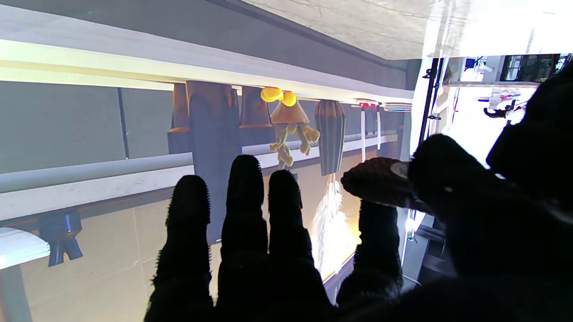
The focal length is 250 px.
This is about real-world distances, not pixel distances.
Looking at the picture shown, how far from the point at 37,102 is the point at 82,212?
0.401ft

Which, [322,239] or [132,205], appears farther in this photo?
[322,239]

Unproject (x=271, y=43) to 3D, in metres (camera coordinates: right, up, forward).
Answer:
(-0.028, 0.220, 0.456)

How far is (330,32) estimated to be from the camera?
21.82 inches

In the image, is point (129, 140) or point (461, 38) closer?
point (129, 140)

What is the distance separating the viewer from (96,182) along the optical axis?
0.919 feet

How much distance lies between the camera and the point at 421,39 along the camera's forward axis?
1.821 feet

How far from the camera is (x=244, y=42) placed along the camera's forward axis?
1.353 feet

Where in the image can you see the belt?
(376, 180)

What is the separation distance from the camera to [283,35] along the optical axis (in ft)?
1.568

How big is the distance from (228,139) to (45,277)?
0.270 metres

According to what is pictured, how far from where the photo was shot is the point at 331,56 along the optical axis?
23.42 inches

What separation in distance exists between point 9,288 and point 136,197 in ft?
0.452

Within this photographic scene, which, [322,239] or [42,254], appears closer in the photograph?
[42,254]

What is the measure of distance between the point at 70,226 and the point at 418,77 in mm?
1242

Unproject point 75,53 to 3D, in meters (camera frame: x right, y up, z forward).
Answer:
(-0.225, 0.114, 0.257)

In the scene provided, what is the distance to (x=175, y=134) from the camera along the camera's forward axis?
0.340 m

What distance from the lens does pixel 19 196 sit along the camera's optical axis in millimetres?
235
